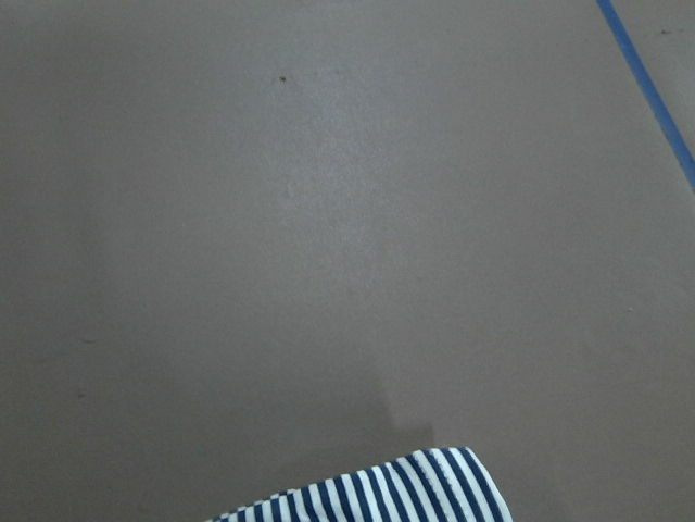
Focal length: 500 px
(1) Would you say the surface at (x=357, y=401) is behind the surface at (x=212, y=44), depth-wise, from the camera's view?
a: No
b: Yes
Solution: a
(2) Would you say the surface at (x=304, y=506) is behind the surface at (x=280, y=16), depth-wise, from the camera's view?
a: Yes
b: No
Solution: b
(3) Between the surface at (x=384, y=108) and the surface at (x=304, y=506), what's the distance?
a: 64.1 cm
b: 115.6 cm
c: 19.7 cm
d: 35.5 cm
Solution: c
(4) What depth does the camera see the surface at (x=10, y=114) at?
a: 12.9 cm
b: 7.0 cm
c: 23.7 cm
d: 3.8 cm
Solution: c
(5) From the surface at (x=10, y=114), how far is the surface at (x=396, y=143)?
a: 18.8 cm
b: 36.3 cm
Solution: a
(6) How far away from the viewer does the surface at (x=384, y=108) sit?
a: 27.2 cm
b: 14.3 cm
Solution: a
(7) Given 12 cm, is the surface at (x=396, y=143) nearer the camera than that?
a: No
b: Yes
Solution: a
